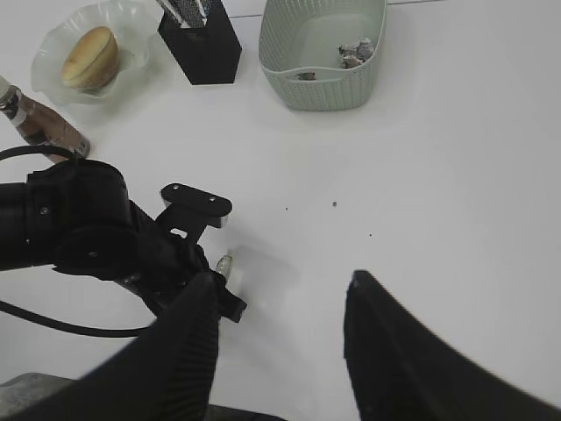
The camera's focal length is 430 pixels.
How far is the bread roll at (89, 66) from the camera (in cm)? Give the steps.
Actual size ~ 10.8 cm
Edge pixels: (76, 88), (112, 33)
Size in pixels = sqrt((112 - 76)**2 + (88 - 33)**2) = 66 px
Depth = focal length * actual size / size in pixels = 430 * 10.8 / 66 = 70.4 cm
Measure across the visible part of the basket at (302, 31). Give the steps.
Actual size ~ 15.3 cm
Edge pixels: (259, 55), (379, 55)
Size in pixels = 379 - 259 = 120 px
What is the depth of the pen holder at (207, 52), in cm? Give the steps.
Actual size ~ 9.5 cm
Edge pixels: (175, 58), (234, 33)
Size in pixels = sqrt((234 - 175)**2 + (58 - 33)**2) = 64 px
Depth = focal length * actual size / size in pixels = 430 * 9.5 / 64 = 63.8 cm
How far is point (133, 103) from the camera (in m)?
0.686
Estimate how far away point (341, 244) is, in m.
0.502
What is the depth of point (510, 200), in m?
0.478
